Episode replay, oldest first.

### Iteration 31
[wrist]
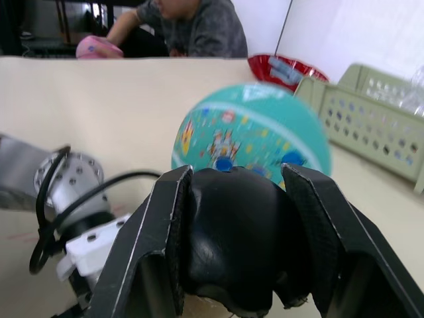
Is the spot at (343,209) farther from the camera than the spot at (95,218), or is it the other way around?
The spot at (95,218)

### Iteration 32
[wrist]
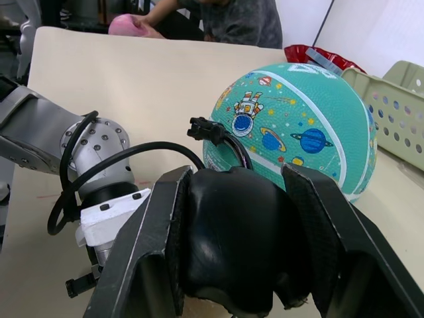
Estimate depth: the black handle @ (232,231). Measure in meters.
0.068 metres

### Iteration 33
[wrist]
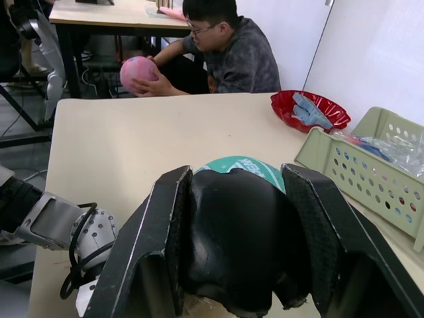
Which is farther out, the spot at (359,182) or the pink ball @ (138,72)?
The pink ball @ (138,72)

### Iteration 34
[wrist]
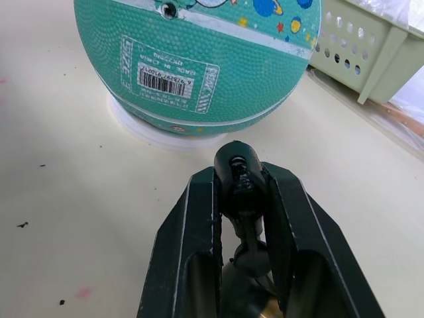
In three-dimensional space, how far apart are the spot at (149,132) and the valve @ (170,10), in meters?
0.113 metres
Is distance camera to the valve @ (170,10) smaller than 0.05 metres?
No

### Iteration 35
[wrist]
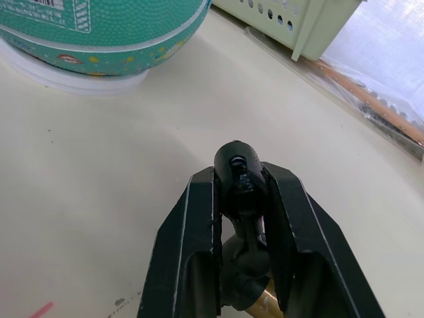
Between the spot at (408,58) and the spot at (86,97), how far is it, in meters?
0.689 metres
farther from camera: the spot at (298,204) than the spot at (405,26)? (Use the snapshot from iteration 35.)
No
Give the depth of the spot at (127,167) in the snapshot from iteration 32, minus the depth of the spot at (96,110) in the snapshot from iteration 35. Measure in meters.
0.032 metres
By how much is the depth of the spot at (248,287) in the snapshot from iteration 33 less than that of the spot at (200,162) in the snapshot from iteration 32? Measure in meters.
0.148 metres
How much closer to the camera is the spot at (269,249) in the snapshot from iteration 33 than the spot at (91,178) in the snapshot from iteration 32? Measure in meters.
0.128 metres
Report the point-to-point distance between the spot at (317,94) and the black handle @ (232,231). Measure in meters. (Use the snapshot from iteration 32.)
0.180 metres
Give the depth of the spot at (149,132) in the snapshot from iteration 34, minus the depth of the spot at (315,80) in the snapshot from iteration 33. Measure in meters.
-0.757 metres
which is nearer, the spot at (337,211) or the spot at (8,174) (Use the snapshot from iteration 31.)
The spot at (337,211)
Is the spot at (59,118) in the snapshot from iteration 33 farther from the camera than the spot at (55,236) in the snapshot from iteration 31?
Yes
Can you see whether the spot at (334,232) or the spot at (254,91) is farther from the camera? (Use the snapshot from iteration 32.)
The spot at (254,91)
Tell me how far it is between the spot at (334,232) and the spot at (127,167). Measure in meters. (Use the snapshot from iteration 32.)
0.192 metres
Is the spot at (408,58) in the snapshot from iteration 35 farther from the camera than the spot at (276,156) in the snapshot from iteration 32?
Yes
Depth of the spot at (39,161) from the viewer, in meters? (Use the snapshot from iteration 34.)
0.166 metres
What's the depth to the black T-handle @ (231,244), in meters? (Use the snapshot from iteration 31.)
0.066 metres
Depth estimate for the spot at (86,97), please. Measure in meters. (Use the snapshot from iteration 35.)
0.195 metres
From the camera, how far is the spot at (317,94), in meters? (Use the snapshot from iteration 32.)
0.212 metres
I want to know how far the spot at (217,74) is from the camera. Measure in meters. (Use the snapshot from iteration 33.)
1.150 metres
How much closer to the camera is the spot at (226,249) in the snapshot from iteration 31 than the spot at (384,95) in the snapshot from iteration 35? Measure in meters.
0.427 metres
